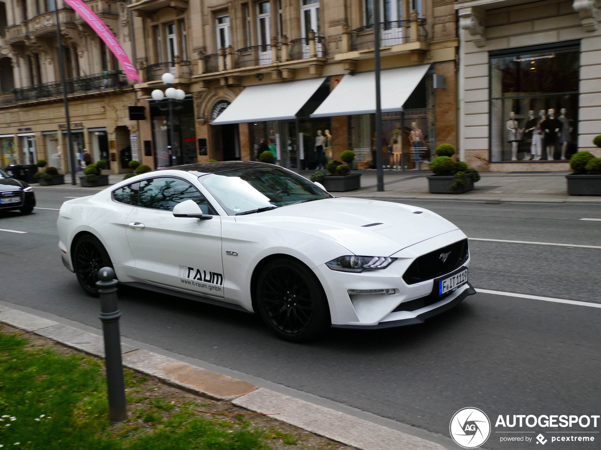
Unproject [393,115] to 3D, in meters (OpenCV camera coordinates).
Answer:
(3.87, -4.54, 23.88)

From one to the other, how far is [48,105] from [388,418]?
43510mm

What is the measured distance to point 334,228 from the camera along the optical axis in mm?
4598

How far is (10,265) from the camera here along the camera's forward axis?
891 cm

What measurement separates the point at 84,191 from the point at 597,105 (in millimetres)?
20244

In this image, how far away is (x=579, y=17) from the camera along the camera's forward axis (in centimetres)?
1881

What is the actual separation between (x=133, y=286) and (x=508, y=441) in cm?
416

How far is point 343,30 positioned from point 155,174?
20.0 m

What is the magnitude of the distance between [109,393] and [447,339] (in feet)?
8.73

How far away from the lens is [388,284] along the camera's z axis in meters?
4.28

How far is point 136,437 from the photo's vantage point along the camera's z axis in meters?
3.20

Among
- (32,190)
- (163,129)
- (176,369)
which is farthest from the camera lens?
(163,129)

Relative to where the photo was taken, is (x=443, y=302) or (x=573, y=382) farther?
(x=443, y=302)

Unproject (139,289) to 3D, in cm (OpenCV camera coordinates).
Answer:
(-193, 77, 687)

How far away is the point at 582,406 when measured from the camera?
348 centimetres

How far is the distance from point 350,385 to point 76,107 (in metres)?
39.4

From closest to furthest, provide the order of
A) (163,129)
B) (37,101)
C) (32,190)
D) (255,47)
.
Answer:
(32,190) → (255,47) → (163,129) → (37,101)

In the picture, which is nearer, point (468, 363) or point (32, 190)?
point (468, 363)

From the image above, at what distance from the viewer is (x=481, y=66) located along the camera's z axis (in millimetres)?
21297

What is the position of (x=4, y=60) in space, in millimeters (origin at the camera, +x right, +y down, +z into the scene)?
(-24814, -13811, 48281)

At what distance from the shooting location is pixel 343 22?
2445 cm

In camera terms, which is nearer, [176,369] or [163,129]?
[176,369]

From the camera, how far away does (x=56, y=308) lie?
20.7ft
